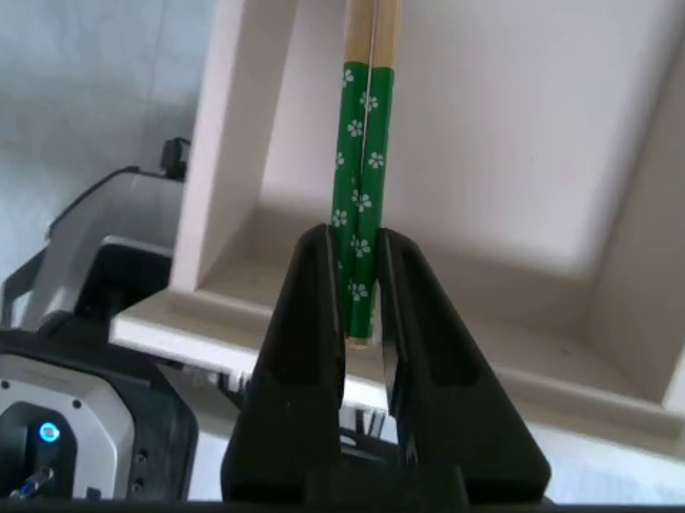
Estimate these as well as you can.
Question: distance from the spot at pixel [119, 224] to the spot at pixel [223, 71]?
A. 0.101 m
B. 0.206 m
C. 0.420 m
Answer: C

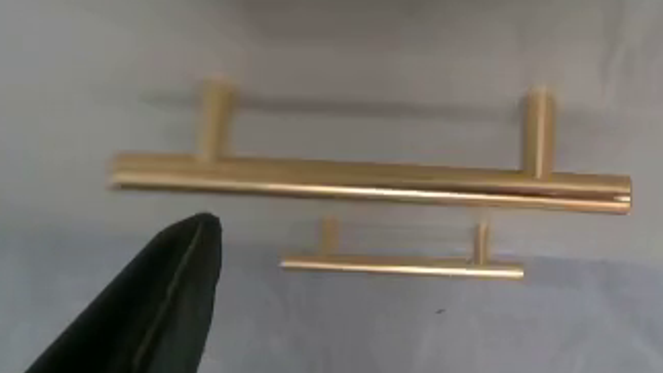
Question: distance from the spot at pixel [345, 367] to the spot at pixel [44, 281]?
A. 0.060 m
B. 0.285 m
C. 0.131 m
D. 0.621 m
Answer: B

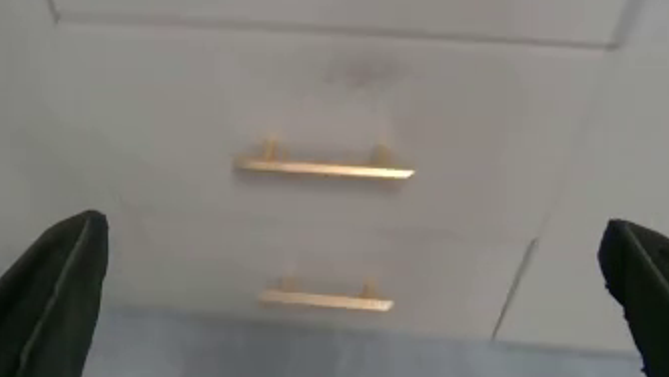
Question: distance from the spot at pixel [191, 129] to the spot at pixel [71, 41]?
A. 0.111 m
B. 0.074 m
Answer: A

